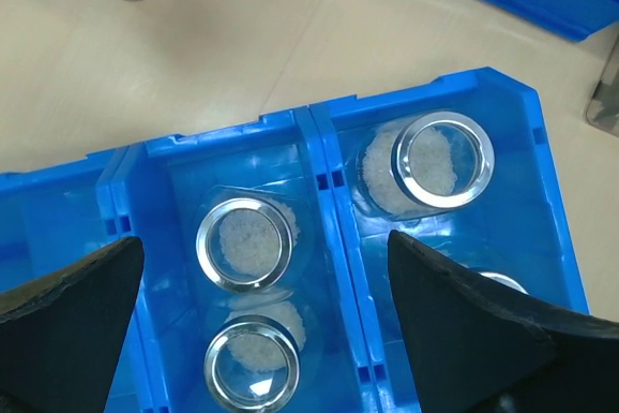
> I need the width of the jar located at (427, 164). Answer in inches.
Close to 2.8 inches.
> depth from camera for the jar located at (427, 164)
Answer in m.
That's 0.292 meters.
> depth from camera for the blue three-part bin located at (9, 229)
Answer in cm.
It's about 38.7 centimeters away.
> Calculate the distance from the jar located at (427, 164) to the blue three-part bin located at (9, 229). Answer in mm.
Roughly 369 millimeters in a straight line.
